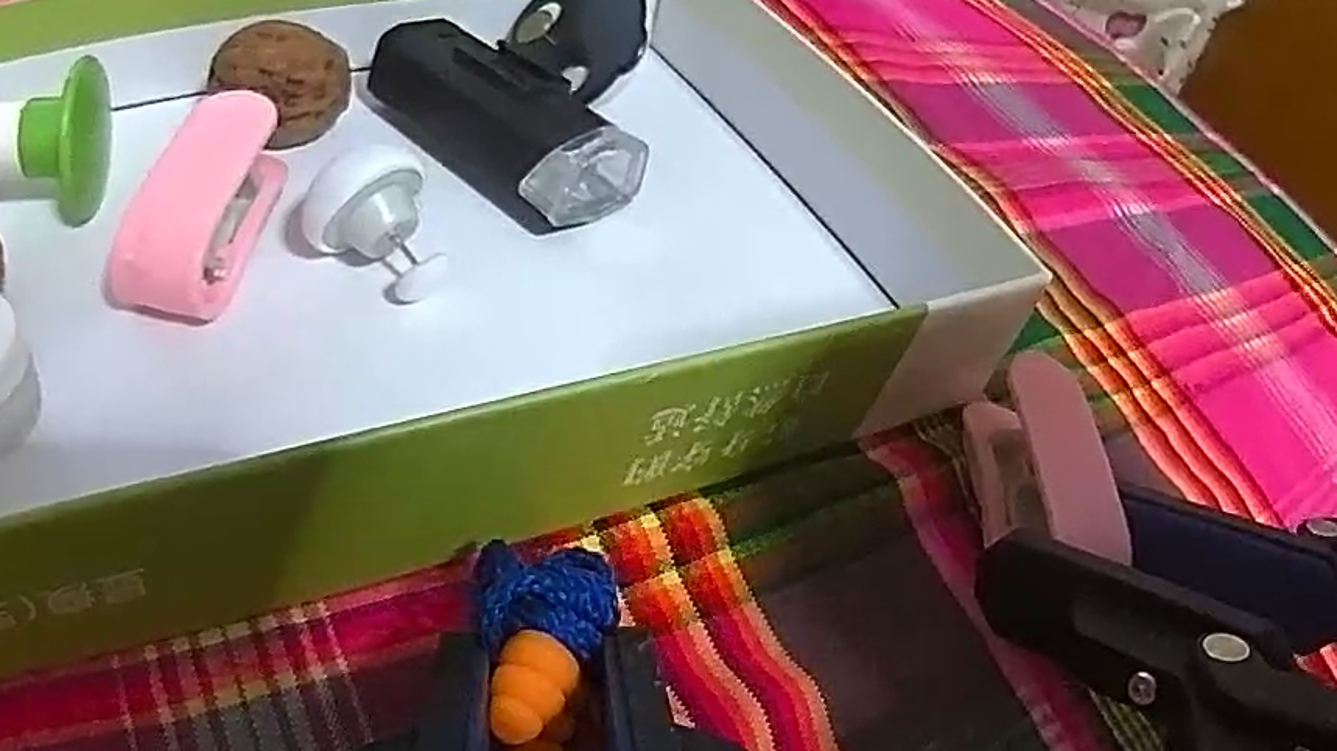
1. Is the pink case at pixel (173, 216) closer to the image's right edge than to its left edge?
no
2. A puck slides from the green box at pixel (114, 568) horizontally toward the left border of the image. Will it go over the image's central vertical line?
no
